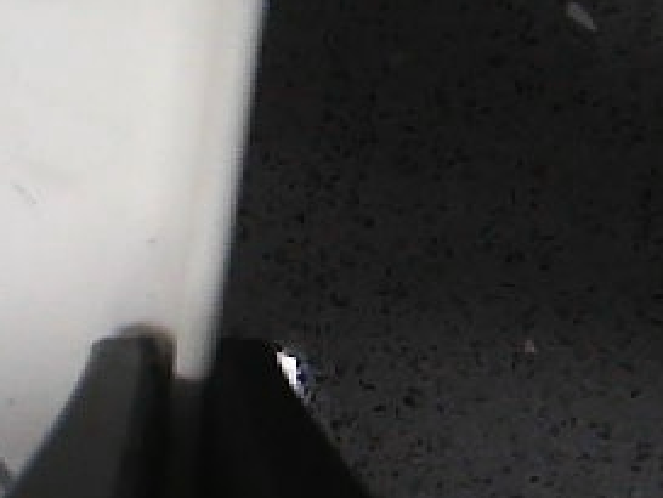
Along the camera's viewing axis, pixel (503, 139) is 26 cm out.
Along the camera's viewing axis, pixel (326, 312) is 27 cm out.
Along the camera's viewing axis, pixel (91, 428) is 10 cm out.
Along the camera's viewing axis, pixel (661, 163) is 26 cm out.
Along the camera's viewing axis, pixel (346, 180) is 26 cm out.
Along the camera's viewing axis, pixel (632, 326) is 27 cm out.
